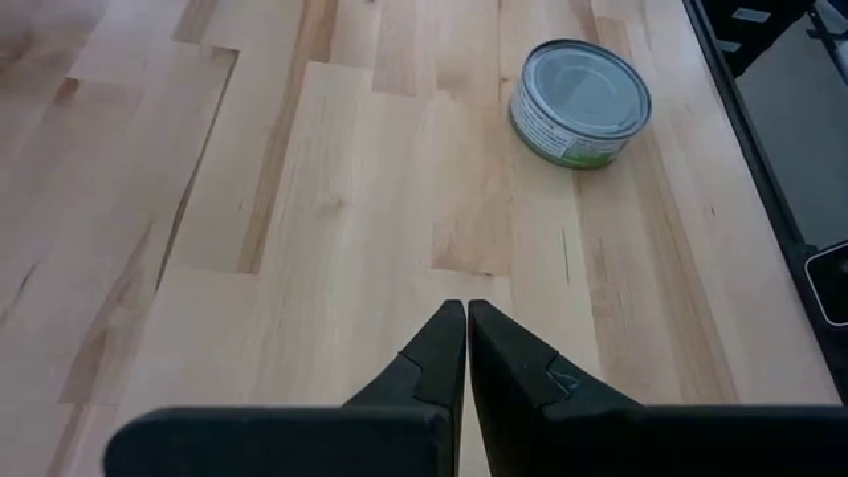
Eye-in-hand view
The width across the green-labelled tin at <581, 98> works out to 8 cm.
